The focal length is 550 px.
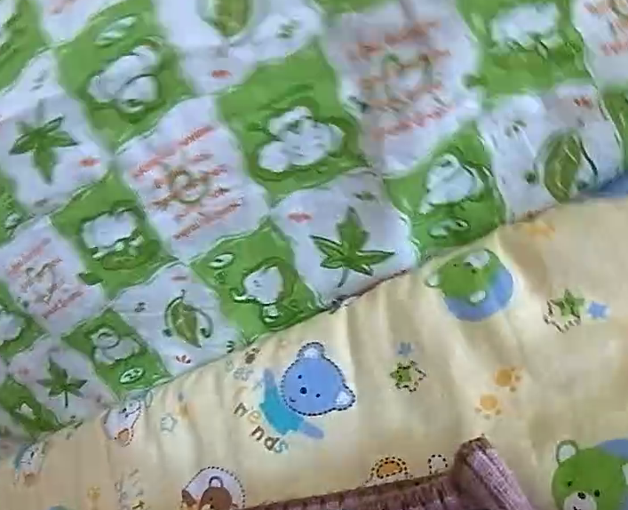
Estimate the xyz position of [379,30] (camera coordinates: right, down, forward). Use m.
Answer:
(0.017, -0.067, 0.152)

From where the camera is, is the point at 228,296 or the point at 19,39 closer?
the point at 19,39

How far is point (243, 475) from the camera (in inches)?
6.91

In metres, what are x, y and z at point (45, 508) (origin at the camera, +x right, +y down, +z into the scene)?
(-0.136, 0.111, 0.222)

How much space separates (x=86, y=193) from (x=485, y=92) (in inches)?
5.48

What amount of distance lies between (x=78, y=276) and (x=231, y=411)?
8.4cm

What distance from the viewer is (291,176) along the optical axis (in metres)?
0.181

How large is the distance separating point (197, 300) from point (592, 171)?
15.0 cm

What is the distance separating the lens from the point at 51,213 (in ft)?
0.638

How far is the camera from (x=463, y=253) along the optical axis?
6.83 inches

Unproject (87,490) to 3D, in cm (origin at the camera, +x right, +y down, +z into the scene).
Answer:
(-10.6, 9.8, 21.6)

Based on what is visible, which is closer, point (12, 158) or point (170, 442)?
point (12, 158)

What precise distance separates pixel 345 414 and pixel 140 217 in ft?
0.334

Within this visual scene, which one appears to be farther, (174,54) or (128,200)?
(128,200)

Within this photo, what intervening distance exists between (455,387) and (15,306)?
0.190 m

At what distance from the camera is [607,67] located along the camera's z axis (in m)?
0.142

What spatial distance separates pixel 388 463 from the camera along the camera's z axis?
5.80 inches

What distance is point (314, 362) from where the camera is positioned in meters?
0.187

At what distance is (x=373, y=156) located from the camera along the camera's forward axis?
0.172 metres

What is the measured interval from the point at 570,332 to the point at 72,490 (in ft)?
0.723

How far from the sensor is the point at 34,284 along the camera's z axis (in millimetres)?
212
